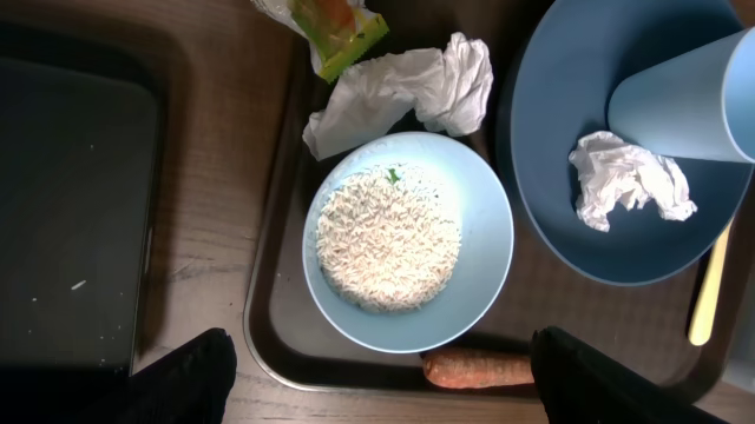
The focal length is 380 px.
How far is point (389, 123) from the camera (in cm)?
22.3
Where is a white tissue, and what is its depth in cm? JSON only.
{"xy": [628, 176], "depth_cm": 25.2}
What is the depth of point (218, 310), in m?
0.228
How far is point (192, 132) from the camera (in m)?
0.213
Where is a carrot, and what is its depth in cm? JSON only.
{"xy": [460, 369], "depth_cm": 24.7}
